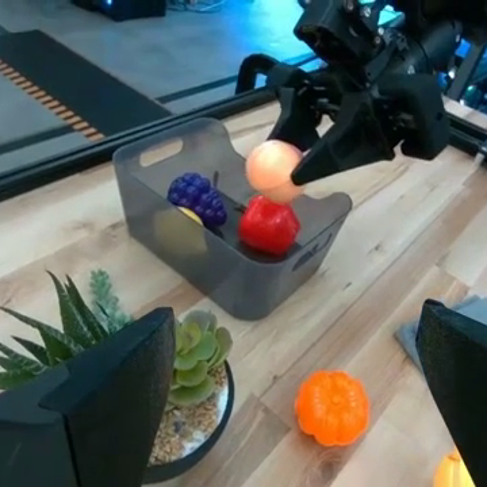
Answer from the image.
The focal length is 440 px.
State the position of the tupperware relative to the fingertips of the gripper as x, y, z values in centimeters, with the camera axes being x right, y down, z forward.
(-4.3, -5.1, 33.4)
